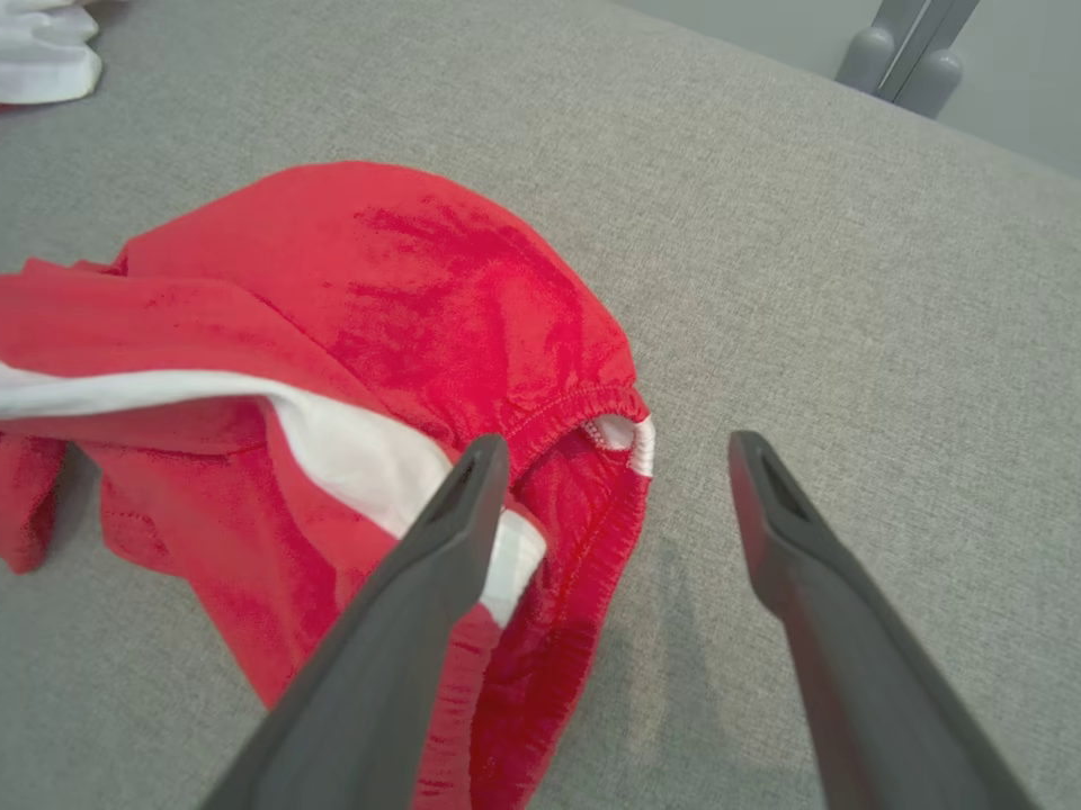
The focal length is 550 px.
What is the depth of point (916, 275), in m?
0.246
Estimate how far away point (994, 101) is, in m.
0.513
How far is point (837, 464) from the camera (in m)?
0.210
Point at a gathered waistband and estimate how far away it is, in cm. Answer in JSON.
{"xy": [568, 407], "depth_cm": 17.7}
